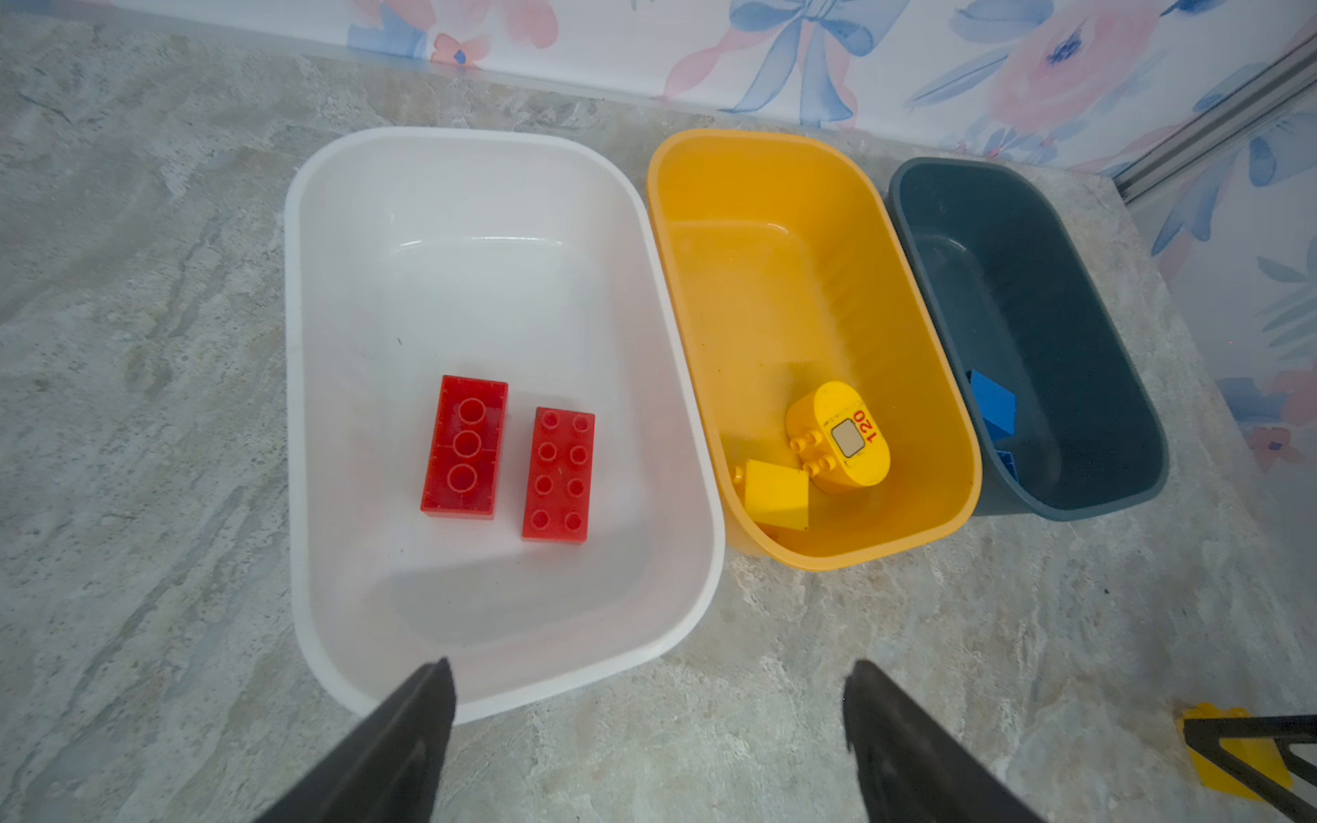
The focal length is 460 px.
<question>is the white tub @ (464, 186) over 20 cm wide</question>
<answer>nope</answer>
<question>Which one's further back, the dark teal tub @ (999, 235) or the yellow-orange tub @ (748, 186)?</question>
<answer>Looks like the dark teal tub.</answer>
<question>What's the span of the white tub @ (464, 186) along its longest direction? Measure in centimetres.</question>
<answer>close to 24.6 cm</answer>
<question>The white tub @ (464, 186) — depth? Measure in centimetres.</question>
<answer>Roughly 25.4 cm from the viewpoint.</answer>
